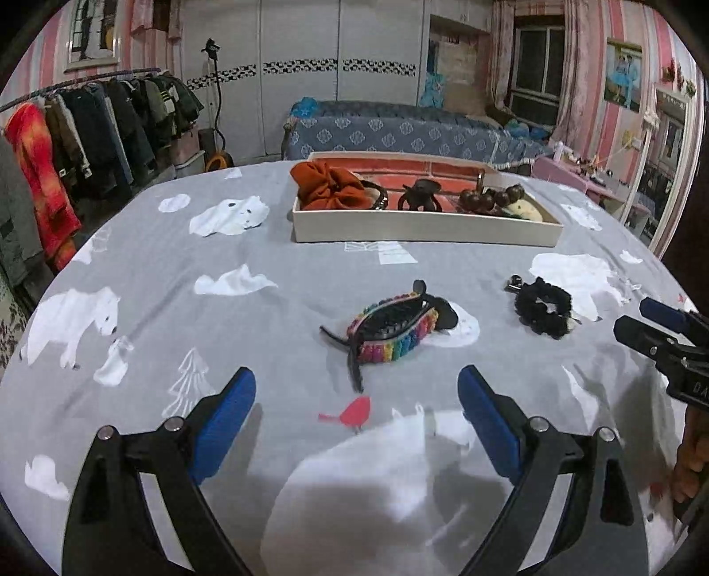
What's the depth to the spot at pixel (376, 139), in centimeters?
134.2 centimeters
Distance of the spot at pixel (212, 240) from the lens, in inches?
10.5 inches
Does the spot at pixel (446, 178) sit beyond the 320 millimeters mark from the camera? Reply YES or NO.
YES
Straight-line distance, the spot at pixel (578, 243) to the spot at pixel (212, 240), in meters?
0.495 meters
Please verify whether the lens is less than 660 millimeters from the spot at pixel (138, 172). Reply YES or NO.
NO
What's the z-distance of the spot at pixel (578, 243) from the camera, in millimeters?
304 millimeters
